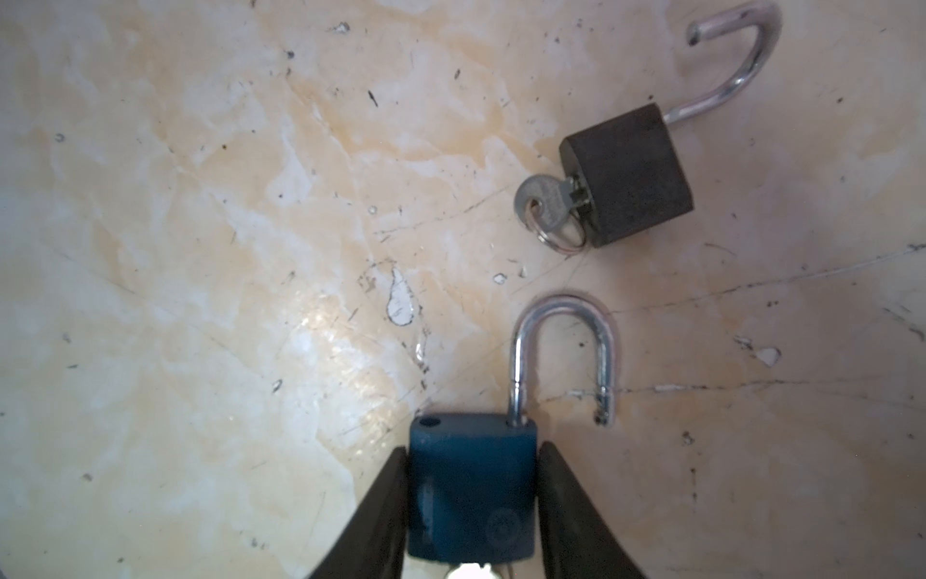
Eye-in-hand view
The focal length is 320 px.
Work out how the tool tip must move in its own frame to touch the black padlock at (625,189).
right 4.5 cm; up 6.8 cm; forward 3.1 cm
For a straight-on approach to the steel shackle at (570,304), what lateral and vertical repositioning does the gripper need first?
right 3.4 cm; up 3.5 cm
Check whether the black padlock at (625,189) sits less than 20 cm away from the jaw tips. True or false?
true
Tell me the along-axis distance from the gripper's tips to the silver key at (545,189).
3.7 cm
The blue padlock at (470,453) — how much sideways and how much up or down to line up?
right 0.2 cm; up 1.1 cm
